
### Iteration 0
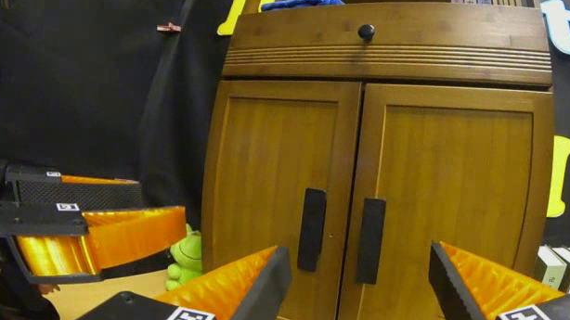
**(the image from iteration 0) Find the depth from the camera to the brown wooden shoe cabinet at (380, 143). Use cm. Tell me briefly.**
Estimated at 40.6 centimetres.

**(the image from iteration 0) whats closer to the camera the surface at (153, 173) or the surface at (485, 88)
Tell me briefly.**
The surface at (485, 88) is in front.


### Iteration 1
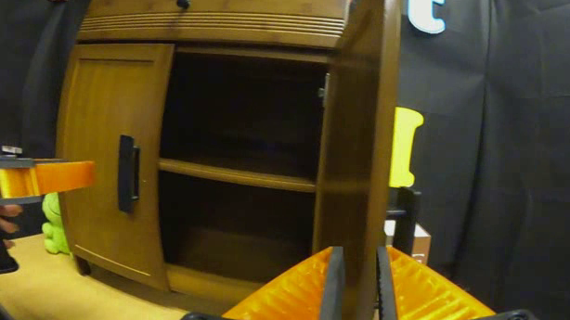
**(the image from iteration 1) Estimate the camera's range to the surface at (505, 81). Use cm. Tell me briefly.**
80.9 centimetres.

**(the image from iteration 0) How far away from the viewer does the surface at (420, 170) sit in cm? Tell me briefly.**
37.9 centimetres from the camera.


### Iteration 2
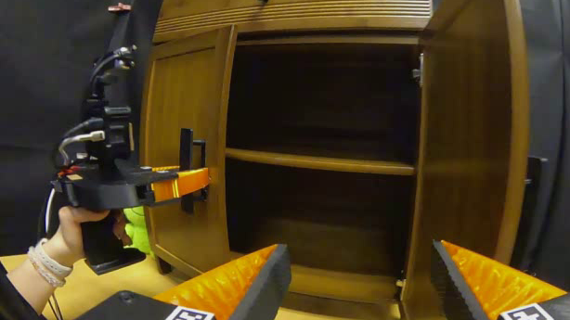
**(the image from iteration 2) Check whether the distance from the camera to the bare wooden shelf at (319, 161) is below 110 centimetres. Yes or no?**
yes

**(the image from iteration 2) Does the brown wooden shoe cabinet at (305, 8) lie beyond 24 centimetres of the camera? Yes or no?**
yes

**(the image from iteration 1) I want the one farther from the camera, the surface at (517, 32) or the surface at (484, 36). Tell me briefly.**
The surface at (484, 36), it's more distant.

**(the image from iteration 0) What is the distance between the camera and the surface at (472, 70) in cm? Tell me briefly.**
About 33.8 centimetres.

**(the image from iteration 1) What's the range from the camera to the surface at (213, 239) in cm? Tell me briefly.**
About 86.4 centimetres from the camera.

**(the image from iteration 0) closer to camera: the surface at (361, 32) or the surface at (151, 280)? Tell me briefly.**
Should be the surface at (361, 32).

